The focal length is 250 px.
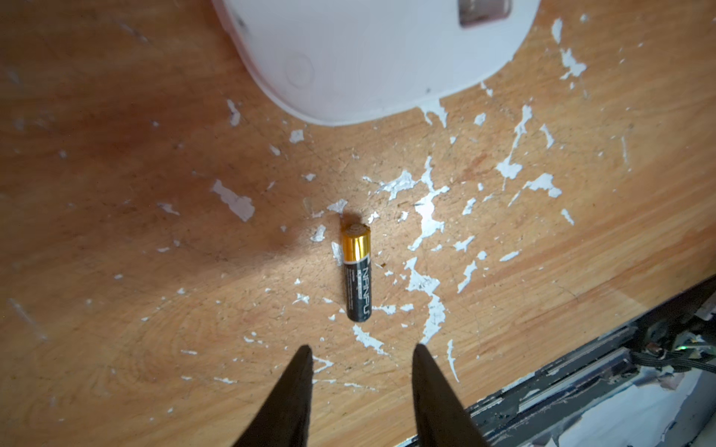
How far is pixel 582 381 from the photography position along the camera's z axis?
0.891ft

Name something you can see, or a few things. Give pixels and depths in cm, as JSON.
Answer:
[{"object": "black battery", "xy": [358, 279], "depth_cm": 12.1}, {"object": "wood-grain tabletop", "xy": [116, 194], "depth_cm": 9.3}]

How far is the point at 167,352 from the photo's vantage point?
121mm

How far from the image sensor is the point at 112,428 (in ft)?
0.421

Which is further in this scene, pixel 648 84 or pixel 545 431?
pixel 545 431

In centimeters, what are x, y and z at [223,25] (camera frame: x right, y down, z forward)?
(-4.7, -6.0, 8.4)

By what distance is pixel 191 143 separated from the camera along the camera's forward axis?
0.308 ft

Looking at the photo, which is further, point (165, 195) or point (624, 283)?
point (624, 283)

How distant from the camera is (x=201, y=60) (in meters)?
0.086

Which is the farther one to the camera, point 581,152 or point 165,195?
point 581,152

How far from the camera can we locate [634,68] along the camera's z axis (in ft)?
0.457

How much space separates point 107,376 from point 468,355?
0.216 metres

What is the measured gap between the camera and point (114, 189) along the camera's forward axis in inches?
3.63

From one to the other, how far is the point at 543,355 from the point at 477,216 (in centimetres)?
17.3

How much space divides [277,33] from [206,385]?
0.160 metres

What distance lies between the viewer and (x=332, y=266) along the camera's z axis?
130 mm

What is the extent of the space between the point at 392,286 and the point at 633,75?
0.578ft

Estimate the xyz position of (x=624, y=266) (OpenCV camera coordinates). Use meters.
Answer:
(0.220, 0.039, 0.210)
